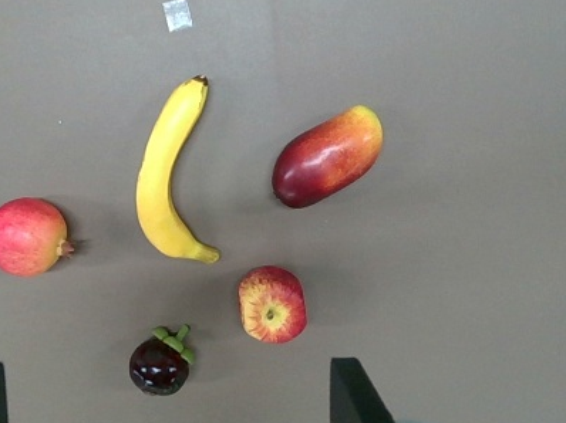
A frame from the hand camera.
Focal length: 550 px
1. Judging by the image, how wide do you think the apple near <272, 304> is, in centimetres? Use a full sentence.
A gripper closing on the apple near <272, 304> needs an opening of about 6.4 centimetres.
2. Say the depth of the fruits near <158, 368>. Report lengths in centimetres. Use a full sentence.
The fruits near <158, 368> lies at roughly 54.7 centimetres from the camera.
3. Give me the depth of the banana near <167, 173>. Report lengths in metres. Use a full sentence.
The z-distance from the camera to the banana near <167, 173> is 0.544 metres.
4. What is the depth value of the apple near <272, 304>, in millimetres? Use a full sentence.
The apple near <272, 304> has a depth from the camera of 520 millimetres.
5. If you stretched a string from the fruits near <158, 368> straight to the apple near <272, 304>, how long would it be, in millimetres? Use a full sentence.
A string stretched from the fruits near <158, 368> to the apple near <272, 304> would measure 133 millimetres.
